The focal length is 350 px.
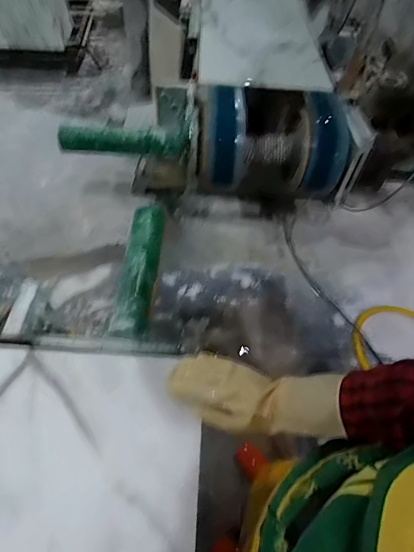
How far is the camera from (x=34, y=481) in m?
0.486

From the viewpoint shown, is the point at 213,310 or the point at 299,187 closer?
the point at 299,187

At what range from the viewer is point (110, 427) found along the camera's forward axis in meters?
0.521

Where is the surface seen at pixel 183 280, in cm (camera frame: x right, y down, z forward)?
(-10.8, 1.9, 162.4)

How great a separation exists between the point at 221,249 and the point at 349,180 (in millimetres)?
736

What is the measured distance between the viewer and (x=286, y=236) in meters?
1.787

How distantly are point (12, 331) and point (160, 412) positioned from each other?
321 mm

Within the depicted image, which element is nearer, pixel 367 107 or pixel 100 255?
pixel 367 107

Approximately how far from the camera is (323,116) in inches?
42.94

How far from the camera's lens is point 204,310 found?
152.2 cm

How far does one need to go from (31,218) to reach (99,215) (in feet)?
1.075

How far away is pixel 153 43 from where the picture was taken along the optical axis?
1.687 metres

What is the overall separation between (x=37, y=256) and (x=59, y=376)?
124.8 centimetres

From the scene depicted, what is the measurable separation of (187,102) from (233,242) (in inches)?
30.23

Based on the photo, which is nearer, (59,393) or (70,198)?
(59,393)

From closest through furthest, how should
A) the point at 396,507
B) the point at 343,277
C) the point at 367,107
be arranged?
the point at 396,507, the point at 367,107, the point at 343,277

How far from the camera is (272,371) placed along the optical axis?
4.816 ft

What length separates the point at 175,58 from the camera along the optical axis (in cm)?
164.4

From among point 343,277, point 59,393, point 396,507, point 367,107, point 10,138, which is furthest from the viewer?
point 10,138

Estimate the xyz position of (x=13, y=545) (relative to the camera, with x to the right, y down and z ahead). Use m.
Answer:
(-0.242, 0.338, 0.443)

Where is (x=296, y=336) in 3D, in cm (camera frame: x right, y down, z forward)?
(38.2, 25.8, 150.6)

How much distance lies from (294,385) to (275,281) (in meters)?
1.155

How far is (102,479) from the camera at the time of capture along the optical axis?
0.490m
